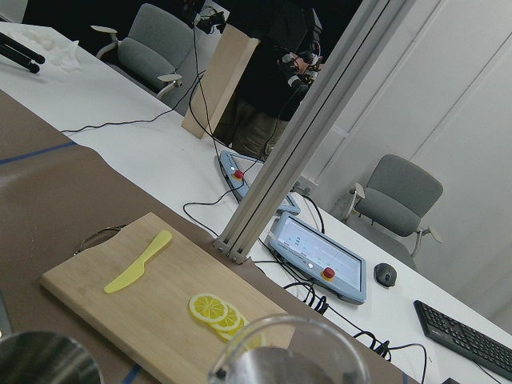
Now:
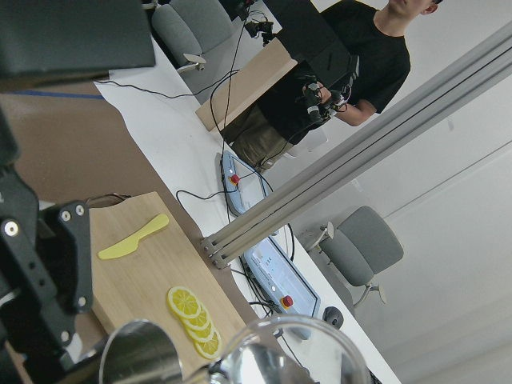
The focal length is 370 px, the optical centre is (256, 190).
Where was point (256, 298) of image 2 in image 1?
[295, 280]
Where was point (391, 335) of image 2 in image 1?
[461, 272]
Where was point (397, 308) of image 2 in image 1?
[457, 243]
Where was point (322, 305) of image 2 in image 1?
[369, 265]
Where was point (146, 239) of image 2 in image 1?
[153, 260]
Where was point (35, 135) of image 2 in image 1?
[13, 200]
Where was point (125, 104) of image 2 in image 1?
[106, 143]
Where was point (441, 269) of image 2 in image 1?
[487, 188]
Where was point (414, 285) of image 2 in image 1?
[465, 214]
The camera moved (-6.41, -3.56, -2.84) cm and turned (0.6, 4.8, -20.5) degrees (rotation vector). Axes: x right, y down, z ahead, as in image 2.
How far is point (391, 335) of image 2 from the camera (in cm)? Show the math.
In image 1: (461, 272)
Lens distortion: small
With the camera's turn undone = (461, 272) rotated by (-0.6, -4.8, 20.5) degrees = (383, 332)
Disparity in x = 383 - 391 = -8 px, too small to triangulate
Estimated depth ≈ 265.2 cm
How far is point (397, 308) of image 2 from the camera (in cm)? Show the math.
In image 1: (457, 243)
Lens distortion: small
With the camera's turn undone = (457, 243) rotated by (-0.6, -4.8, 20.5) degrees = (389, 304)
Disparity in x = 389 - 397 = -8 px, too small to triangulate
Estimated depth ≈ 260.9 cm
